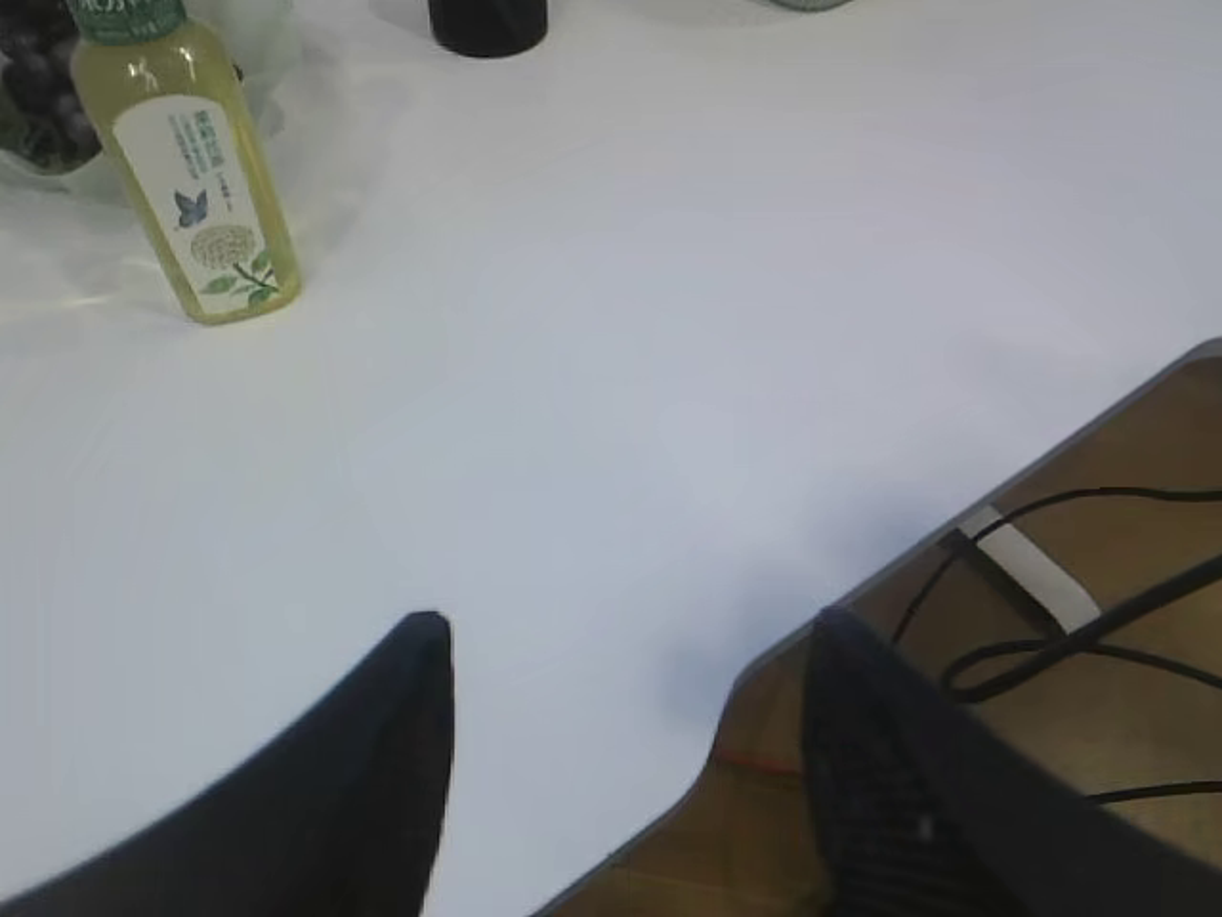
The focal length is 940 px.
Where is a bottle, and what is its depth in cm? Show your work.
Pixel: (155, 77)
Edges: (120, 173), (252, 127)
Span in the image = √((252 − 120)² + (173 − 127)²) = 140 px
Real span ≈ 5.7 cm
Depth = focal length × real span / span in the image = 940 × 5.7 / 140 = 38.3 cm
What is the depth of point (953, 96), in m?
0.607
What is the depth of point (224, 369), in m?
0.460
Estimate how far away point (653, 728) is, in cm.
35.7
